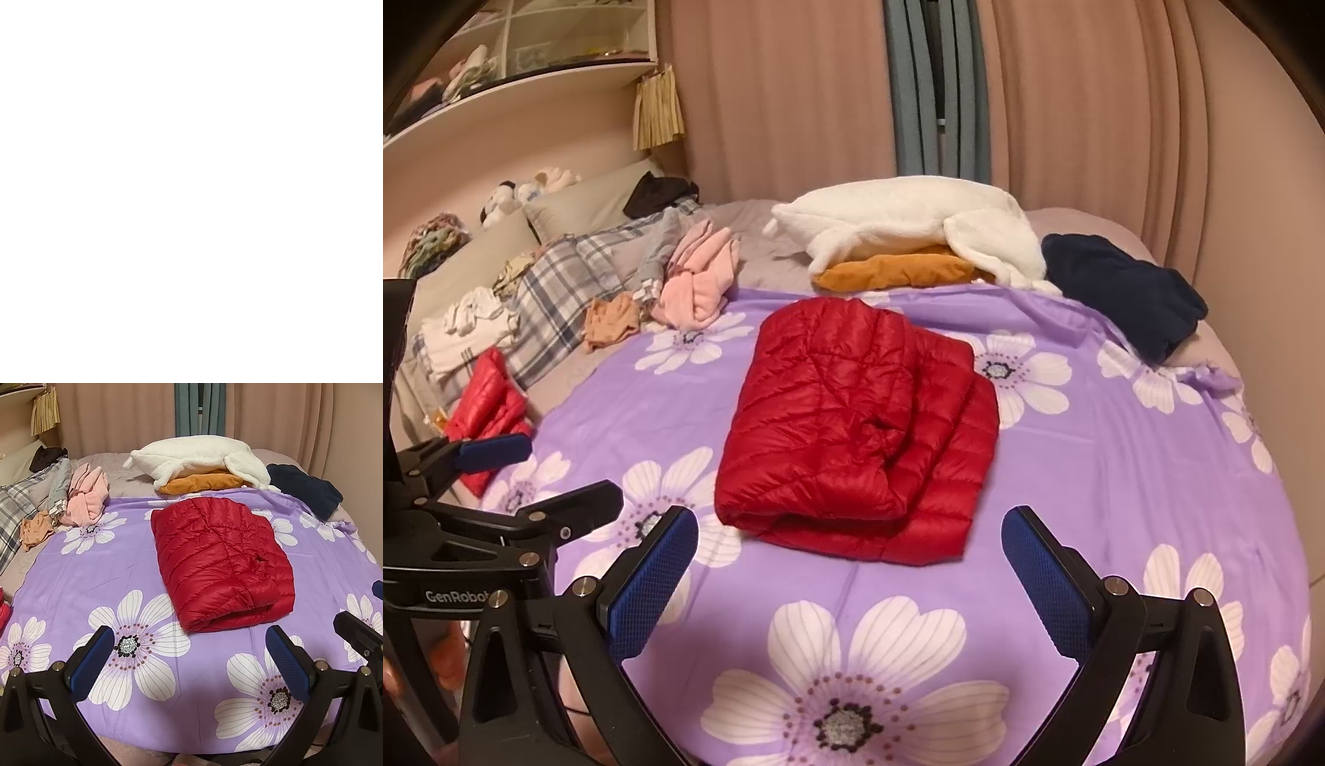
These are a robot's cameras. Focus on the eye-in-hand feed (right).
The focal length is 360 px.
The camera sees the spot at pixel x=1113, y=148 at a depth of 79.5 centimeters.
The estimated depth of the spot at pixel x=981, y=143 from the camera is 100.5 centimeters.
Seen from the camera, the spot at pixel x=845, y=473 lies at a depth of 27.0 centimeters.
The spot at pixel x=974, y=554 has a depth from the camera of 30.9 centimeters.
The spot at pixel x=769, y=679 lies at a distance from the spot at pixel x=1124, y=501 of about 40.0 centimeters.
Measured from the camera, the closer of the spot at pixel x=1124, y=501 and the spot at pixel x=769, y=679 is the spot at pixel x=769, y=679.
The spot at pixel x=771, y=569 is at a depth of 31.8 centimeters.
